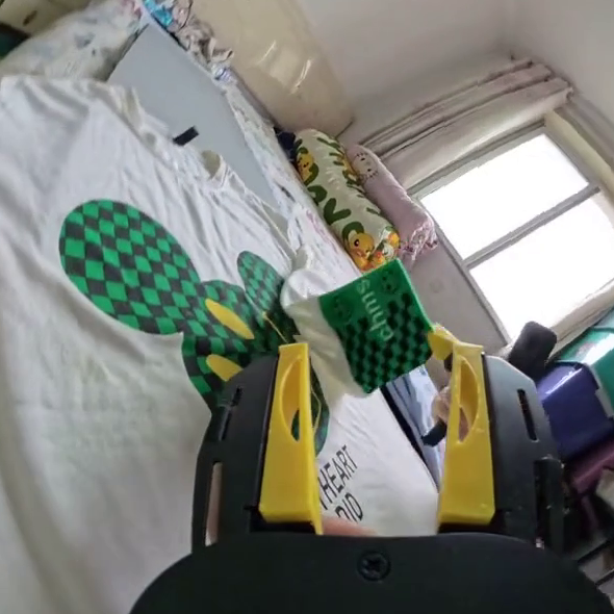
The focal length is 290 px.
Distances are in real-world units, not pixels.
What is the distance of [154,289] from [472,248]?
3.29 meters

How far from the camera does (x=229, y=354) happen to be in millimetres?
340

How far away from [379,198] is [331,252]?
116.8cm

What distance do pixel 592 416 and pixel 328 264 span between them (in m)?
1.96

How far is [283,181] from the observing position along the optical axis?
5.003ft

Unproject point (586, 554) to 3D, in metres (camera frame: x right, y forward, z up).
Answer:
(1.661, 0.803, -1.591)

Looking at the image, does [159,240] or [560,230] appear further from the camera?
[560,230]

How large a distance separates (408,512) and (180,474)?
423mm

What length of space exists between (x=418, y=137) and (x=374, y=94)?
780 millimetres

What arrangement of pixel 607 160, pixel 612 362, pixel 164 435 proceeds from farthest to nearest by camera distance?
1. pixel 607 160
2. pixel 612 362
3. pixel 164 435

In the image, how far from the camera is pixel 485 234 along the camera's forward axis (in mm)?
2807

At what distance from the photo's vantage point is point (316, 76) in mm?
2536

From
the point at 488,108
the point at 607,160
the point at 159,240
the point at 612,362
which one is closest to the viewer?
the point at 159,240

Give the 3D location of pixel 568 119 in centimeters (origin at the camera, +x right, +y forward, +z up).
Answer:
(288.3, 211.8, 242.0)

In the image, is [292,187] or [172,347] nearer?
[172,347]

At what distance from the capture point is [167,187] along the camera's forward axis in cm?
43.2

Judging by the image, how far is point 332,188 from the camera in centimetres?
222.2

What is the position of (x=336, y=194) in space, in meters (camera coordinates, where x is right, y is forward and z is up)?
(0.200, 2.198, 0.879)

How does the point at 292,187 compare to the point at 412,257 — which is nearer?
the point at 292,187

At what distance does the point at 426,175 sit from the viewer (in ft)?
9.86

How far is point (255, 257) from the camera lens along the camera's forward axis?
0.58 metres

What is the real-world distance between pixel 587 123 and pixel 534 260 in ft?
6.32

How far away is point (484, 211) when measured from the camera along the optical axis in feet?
9.35
